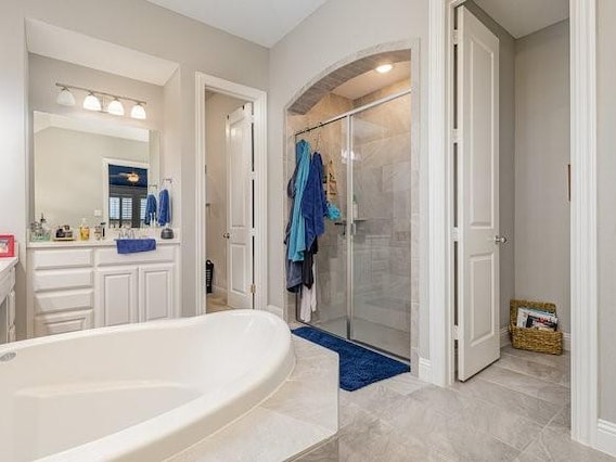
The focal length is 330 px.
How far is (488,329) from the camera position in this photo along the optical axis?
2322mm

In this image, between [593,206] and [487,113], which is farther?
[487,113]

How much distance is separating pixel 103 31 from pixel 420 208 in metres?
2.74

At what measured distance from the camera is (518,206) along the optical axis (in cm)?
289

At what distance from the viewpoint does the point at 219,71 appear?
3071mm

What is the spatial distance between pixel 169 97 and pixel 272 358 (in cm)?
298

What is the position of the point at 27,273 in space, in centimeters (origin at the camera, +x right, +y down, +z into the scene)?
(-197, 30, 221)

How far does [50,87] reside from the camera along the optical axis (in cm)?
274

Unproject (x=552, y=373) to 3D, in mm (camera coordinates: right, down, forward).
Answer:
(1597, 935, 2208)

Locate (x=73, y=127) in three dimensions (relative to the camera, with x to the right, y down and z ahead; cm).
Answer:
(-213, -94, 286)

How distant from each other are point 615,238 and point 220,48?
127 inches

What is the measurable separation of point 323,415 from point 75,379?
110cm

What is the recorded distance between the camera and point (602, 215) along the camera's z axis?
4.75 ft

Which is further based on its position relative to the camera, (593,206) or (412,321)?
(412,321)

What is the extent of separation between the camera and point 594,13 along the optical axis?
56.9 inches

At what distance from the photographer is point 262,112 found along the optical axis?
11.0 ft

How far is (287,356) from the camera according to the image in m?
1.11

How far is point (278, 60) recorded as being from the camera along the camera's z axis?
10.8 feet

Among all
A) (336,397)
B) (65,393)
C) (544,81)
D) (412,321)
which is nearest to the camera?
(336,397)

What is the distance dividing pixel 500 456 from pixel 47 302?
2864 millimetres

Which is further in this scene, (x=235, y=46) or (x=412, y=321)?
(x=235, y=46)

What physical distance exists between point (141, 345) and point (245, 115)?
8.97 feet

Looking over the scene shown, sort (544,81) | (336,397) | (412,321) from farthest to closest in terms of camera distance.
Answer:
(544,81), (412,321), (336,397)
